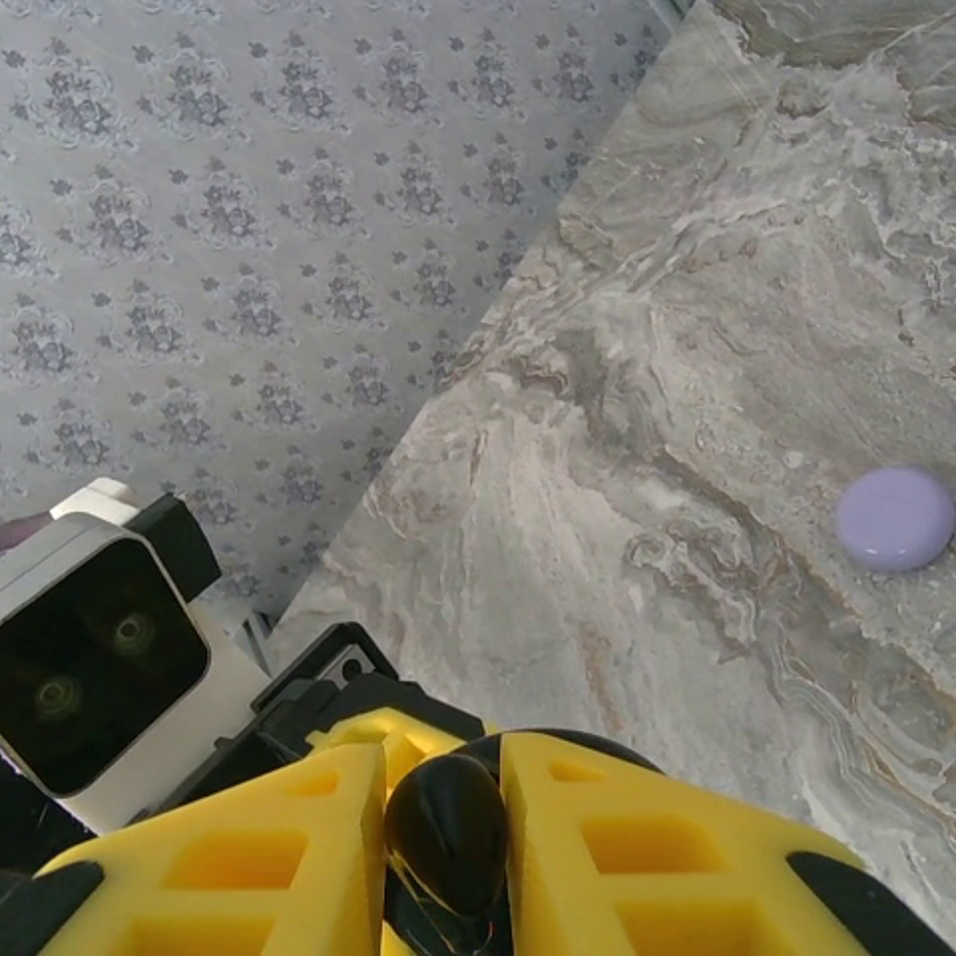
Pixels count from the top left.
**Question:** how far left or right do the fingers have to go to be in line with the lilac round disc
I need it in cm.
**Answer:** right 20.6

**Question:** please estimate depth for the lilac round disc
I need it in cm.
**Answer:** 34.6

